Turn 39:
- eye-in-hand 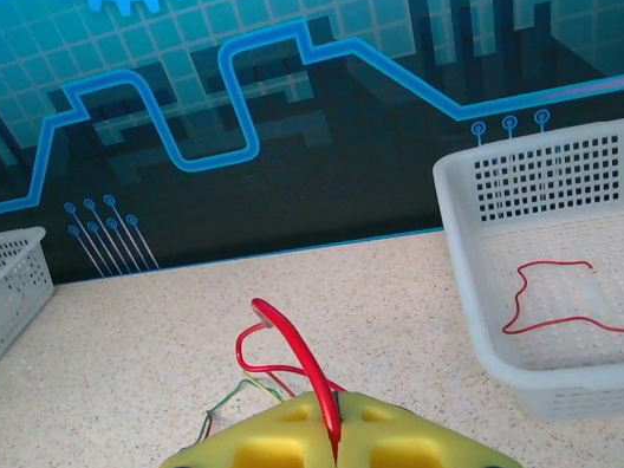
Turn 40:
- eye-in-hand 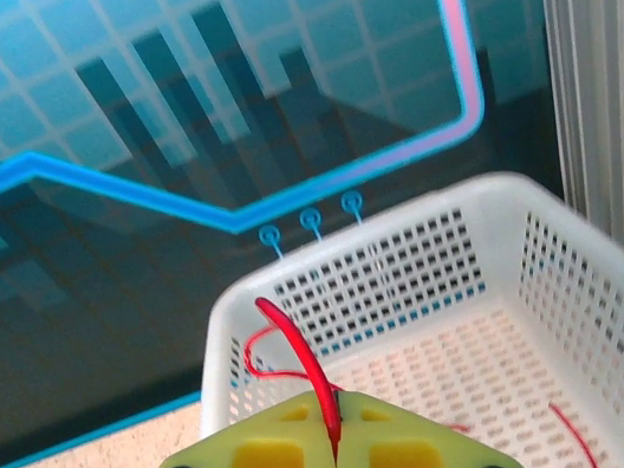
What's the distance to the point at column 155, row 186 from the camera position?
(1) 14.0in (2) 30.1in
1

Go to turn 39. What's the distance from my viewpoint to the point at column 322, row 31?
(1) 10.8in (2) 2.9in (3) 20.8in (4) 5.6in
3

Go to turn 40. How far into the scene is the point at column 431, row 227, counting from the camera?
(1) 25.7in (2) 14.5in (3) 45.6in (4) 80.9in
2

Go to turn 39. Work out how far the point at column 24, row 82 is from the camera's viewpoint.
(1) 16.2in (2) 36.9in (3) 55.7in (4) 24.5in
4

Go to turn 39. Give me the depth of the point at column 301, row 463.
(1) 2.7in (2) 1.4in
1

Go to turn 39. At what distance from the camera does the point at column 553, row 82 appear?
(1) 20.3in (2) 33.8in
1

